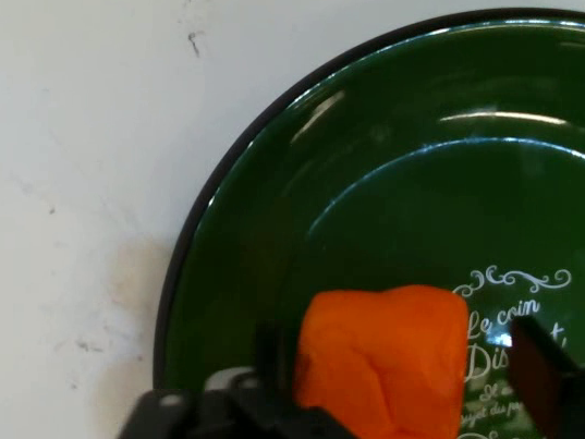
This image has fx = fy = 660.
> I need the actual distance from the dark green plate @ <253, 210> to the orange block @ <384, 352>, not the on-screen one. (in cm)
Roughly 7.0 cm in a straight line.
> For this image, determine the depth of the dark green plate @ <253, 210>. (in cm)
The depth is 22.3 cm.
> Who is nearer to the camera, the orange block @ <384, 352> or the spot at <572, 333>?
The orange block @ <384, 352> is the nearer one.
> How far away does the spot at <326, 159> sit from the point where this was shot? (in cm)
Roughly 22.7 cm from the viewpoint.
